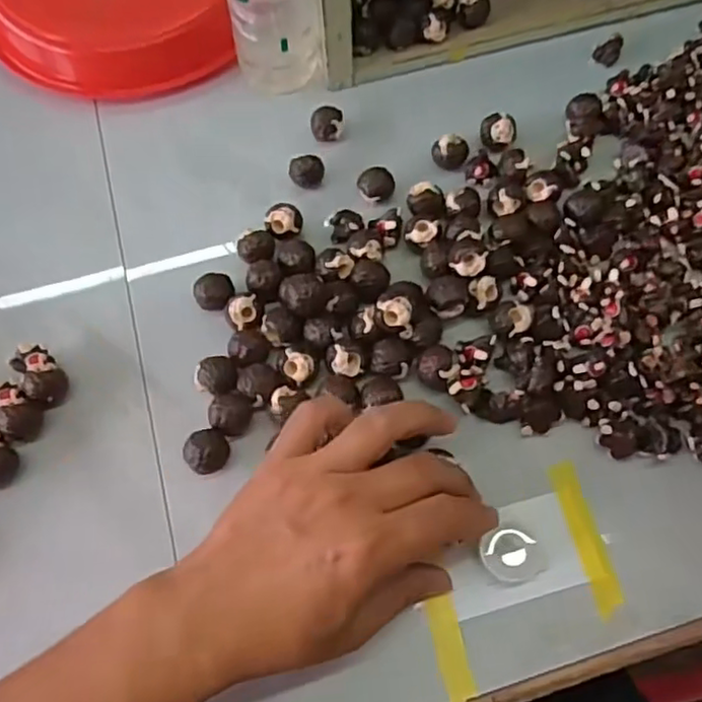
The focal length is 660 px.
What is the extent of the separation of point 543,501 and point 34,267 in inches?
14.92

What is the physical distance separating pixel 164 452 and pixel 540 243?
0.893 feet

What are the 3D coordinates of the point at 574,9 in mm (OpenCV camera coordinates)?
(183, -279, 541)

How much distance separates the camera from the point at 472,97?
20.76 inches

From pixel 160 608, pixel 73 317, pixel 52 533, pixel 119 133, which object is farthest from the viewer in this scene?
pixel 119 133

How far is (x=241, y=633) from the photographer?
0.284 metres

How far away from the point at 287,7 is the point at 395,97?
107 mm

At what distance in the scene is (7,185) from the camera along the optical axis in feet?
1.620

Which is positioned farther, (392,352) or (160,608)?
(392,352)

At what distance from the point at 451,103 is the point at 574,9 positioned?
0.133 metres

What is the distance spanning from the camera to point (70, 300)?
0.450 m

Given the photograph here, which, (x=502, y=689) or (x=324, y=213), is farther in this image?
(x=324, y=213)

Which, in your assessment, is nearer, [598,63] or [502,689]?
[502,689]

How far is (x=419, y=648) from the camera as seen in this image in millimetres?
347

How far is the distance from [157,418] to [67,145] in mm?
249

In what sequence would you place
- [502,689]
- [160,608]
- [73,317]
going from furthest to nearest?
[73,317] > [502,689] > [160,608]

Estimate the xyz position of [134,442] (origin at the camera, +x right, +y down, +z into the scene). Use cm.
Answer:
(-13.1, 5.5, 40.0)

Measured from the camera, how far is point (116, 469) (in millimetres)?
393

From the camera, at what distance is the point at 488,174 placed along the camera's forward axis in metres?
0.467

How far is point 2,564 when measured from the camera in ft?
1.217

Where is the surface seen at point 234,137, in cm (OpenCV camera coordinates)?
(-8.6, -15.7, 48.8)

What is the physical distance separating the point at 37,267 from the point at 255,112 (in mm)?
195

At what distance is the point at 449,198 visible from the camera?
0.449 m
